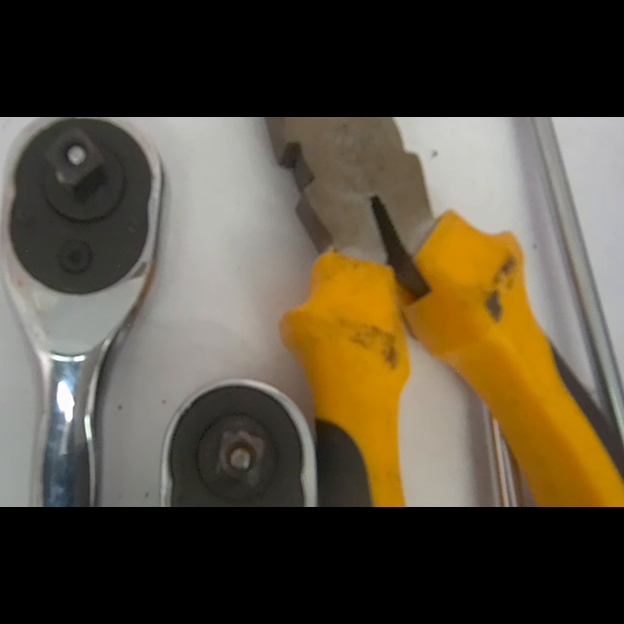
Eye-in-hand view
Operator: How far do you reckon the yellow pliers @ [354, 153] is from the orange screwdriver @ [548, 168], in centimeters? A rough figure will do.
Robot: 6 cm
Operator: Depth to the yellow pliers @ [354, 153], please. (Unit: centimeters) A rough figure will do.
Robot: 10 cm
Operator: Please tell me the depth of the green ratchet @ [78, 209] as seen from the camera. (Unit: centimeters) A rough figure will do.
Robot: 8 cm
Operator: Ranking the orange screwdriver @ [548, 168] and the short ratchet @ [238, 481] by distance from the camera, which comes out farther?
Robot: The orange screwdriver
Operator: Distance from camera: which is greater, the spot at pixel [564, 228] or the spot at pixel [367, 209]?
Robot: The spot at pixel [564, 228]
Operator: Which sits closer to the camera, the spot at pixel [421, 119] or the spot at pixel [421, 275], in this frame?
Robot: The spot at pixel [421, 275]
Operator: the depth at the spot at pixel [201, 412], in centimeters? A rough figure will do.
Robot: 9 cm
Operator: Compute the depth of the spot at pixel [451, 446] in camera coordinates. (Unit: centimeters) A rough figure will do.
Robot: 12 cm
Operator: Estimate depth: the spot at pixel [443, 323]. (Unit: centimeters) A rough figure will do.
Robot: 10 cm
